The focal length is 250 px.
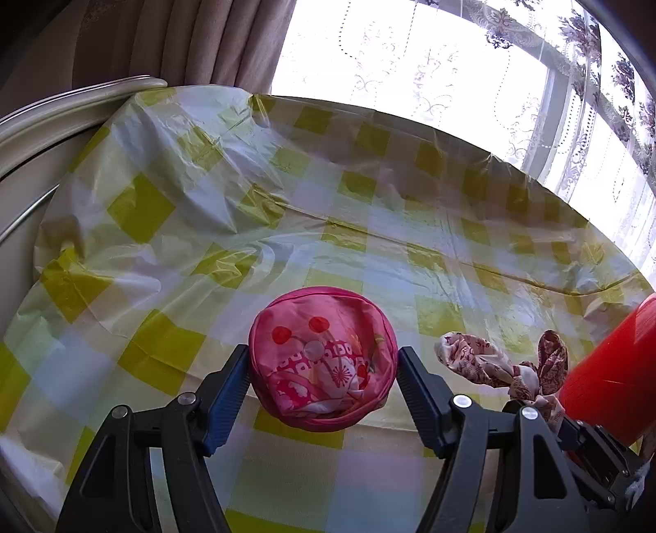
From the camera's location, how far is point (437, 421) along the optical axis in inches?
2.49

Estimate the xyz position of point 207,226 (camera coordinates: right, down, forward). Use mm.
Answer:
(-125, -61, 249)

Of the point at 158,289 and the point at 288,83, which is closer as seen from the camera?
the point at 158,289

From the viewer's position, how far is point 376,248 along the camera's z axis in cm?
30.9

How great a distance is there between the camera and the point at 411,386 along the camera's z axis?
0.287 feet

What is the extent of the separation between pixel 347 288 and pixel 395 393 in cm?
11.2

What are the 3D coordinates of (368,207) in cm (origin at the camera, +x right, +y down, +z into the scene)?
(6.8, -11.3, 36.4)

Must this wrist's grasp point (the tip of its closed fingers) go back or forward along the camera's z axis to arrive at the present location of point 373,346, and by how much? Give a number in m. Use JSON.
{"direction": "back", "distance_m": 0.025}

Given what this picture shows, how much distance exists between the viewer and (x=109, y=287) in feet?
0.480

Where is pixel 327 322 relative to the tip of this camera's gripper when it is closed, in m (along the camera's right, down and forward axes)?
(0.002, -0.017, -0.021)

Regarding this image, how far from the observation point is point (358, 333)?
110 mm

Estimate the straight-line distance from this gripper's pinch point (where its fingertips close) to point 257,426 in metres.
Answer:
0.067

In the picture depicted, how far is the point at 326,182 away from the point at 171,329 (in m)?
0.300

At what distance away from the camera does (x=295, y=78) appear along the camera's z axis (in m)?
0.389

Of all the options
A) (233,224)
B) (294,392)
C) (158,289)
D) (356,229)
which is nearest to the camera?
(294,392)

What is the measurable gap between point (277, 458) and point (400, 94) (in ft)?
2.021

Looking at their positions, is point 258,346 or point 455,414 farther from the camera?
point 258,346

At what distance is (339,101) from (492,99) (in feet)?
1.175

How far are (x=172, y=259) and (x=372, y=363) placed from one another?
0.687ft

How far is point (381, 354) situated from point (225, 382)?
6.3cm

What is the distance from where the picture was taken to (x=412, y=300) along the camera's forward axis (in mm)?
247

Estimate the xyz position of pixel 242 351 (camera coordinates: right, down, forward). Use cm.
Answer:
(-3.5, 2.9, 10.1)

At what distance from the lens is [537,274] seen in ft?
1.088

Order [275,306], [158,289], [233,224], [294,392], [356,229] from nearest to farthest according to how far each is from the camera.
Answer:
[294,392] < [275,306] < [158,289] < [233,224] < [356,229]

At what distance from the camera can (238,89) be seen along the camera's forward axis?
0.317 metres

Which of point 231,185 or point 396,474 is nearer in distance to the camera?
point 396,474

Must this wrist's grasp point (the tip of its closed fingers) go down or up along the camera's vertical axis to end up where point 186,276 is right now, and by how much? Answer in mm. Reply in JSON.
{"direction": "up", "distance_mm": 41}
